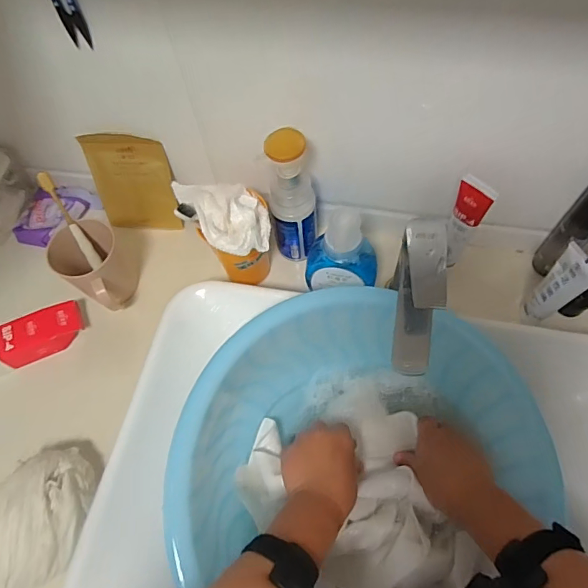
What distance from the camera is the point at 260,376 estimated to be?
489 mm

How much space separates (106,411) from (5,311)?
0.673ft

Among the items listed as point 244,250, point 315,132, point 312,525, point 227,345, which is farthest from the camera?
point 315,132

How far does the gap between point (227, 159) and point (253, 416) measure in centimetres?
33.1

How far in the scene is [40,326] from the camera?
1.884 feet

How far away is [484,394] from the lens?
0.495 metres

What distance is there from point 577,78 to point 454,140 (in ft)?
0.471

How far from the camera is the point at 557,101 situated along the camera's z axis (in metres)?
0.470

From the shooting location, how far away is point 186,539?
0.368 meters

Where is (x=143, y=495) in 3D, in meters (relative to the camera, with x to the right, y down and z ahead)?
(-0.164, 0.218, 0.488)

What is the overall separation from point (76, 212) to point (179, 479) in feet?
1.517

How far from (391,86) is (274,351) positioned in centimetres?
35.4

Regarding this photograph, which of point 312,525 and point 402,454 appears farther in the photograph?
point 402,454

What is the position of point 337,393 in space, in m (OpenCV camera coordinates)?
(0.054, 0.122, 0.550)

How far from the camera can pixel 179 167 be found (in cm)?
60.8

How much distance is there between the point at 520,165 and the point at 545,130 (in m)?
0.051

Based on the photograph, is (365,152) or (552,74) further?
(365,152)

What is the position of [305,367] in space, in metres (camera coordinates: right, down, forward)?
(0.015, 0.089, 0.545)

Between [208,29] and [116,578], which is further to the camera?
[208,29]

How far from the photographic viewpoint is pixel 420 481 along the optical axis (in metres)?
0.474

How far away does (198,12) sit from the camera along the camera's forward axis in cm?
48.0

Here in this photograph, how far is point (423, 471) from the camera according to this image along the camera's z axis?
0.472 m

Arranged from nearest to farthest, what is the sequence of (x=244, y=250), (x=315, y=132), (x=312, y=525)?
(x=312, y=525)
(x=244, y=250)
(x=315, y=132)
